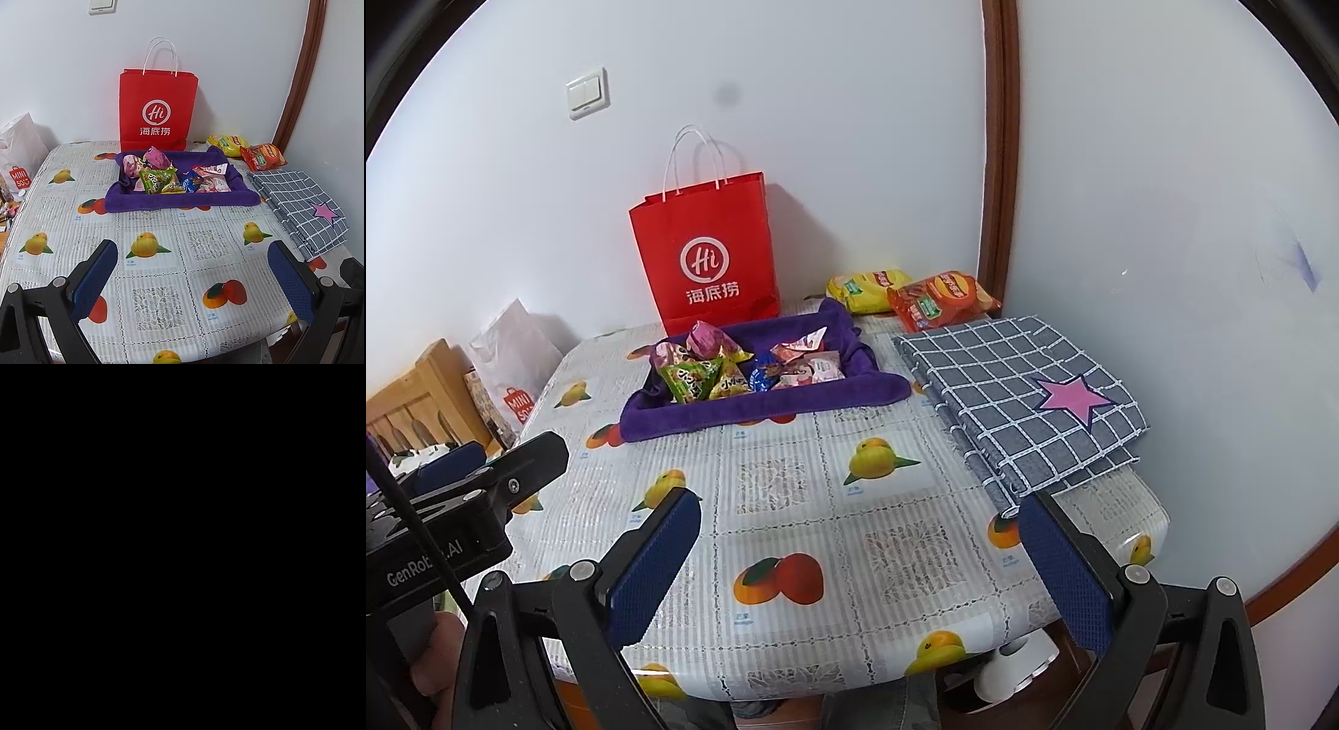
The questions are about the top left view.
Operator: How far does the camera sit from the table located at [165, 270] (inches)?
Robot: That's 12.4 inches.
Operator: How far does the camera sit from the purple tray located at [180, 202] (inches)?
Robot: That's 17.4 inches.
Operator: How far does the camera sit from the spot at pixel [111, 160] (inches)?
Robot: That's 22.9 inches.
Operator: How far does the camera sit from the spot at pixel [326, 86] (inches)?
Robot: That's 20.2 inches.
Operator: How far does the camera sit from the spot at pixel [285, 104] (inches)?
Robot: That's 28.4 inches.
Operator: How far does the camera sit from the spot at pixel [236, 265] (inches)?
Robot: That's 13.1 inches.
